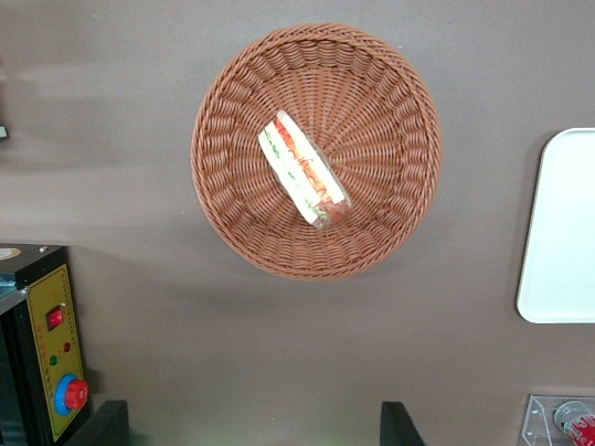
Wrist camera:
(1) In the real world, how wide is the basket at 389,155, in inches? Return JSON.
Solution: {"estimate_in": 11.5}
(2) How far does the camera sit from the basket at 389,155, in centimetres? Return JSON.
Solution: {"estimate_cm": 53.7}
